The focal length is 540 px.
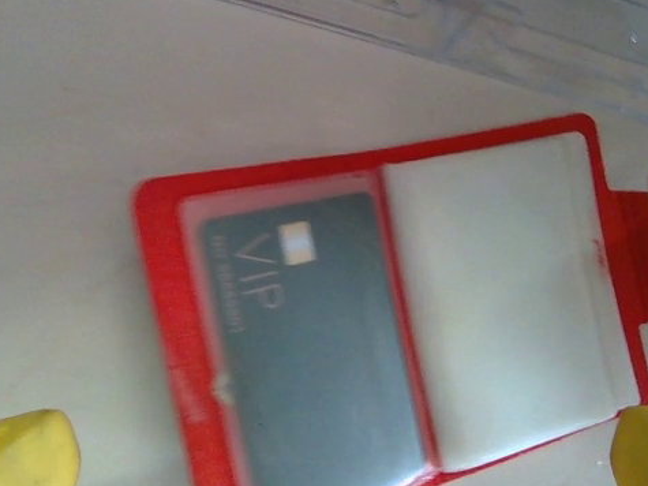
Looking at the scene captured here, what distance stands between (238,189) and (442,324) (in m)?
0.078

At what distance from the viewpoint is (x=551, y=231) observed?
0.184m

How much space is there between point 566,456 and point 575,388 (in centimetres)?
2.4

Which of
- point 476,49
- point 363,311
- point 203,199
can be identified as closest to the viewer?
point 203,199

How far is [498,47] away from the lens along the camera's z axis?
0.599 ft

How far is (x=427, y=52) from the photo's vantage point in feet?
0.576

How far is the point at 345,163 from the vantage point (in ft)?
0.526

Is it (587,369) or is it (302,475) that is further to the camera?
(587,369)

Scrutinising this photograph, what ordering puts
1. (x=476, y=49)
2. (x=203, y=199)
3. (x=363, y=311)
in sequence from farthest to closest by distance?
(x=476, y=49) > (x=363, y=311) > (x=203, y=199)

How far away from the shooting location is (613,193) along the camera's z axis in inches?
7.40

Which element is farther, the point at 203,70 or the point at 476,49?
the point at 476,49

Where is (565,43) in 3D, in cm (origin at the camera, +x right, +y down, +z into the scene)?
(8.7, -7.2, 19.0)

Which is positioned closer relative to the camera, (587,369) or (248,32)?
(248,32)

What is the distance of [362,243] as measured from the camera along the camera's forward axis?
158 mm

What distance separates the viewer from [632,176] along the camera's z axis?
0.638 ft

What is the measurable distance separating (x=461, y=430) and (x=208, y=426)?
82mm

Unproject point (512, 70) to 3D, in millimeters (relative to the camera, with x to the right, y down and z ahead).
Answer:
(65, -60, 183)

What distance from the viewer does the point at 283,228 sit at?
145 millimetres

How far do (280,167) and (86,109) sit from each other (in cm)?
5.6

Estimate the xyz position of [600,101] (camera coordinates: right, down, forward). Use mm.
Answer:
(101, -52, 192)

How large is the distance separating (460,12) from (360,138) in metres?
0.058

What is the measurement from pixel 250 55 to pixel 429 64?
59 mm

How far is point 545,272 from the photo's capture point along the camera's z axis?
7.18 inches
